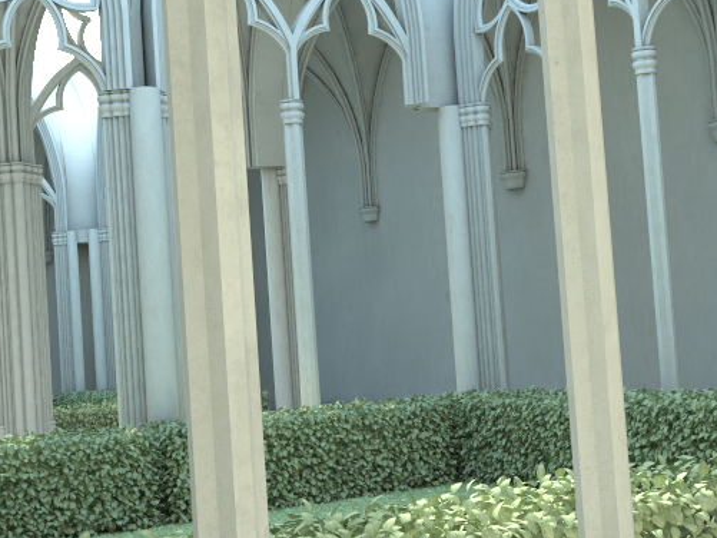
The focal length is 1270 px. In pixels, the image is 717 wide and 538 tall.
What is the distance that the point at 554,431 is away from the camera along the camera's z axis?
37.0 feet

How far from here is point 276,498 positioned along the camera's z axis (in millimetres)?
11671

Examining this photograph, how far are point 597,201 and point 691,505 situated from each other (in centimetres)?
139

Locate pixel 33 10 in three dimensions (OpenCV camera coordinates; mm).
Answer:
(-4096, -3262, 16206)

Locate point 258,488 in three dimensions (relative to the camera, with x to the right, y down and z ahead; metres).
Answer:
(-0.27, 0.58, 3.39)

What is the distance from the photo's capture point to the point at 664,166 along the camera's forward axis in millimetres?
17359

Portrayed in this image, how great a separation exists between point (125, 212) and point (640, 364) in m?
8.72

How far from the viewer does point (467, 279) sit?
1392 cm

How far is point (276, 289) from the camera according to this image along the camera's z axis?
17.9 metres

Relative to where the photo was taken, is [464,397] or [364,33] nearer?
[464,397]

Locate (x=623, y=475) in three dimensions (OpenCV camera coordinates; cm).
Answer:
(83, 65, 394)

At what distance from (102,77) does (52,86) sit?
4882 millimetres

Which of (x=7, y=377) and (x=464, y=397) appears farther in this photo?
(x=7, y=377)

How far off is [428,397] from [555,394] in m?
1.44

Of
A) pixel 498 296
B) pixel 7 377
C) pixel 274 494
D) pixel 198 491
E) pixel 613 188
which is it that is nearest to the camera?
pixel 198 491

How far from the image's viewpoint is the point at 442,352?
22.3 meters

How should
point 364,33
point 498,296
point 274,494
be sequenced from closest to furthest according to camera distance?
point 274,494
point 498,296
point 364,33

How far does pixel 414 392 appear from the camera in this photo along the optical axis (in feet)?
76.1

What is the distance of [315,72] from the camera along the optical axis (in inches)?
965

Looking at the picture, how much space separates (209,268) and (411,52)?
1076 centimetres

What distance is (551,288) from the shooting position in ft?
64.3

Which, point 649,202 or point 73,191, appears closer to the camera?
point 649,202

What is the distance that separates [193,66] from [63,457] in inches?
303
